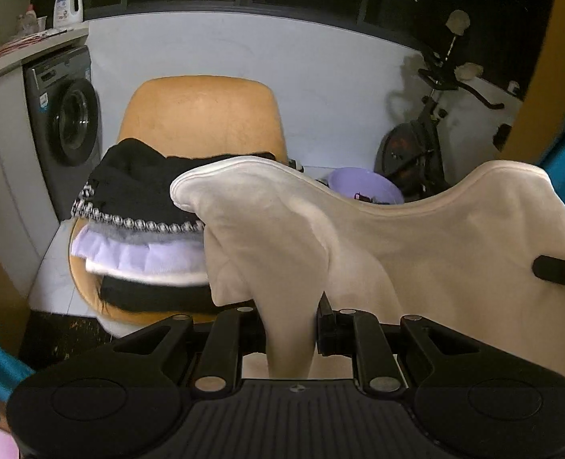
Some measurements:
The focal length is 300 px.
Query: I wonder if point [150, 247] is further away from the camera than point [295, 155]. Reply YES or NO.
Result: NO
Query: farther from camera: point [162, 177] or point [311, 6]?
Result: point [311, 6]
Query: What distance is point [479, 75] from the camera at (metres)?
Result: 1.41
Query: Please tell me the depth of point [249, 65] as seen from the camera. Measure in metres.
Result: 1.51
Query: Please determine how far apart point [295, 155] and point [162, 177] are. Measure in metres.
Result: 1.55
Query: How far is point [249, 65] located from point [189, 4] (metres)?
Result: 0.53
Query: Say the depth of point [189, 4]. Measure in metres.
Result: 1.25
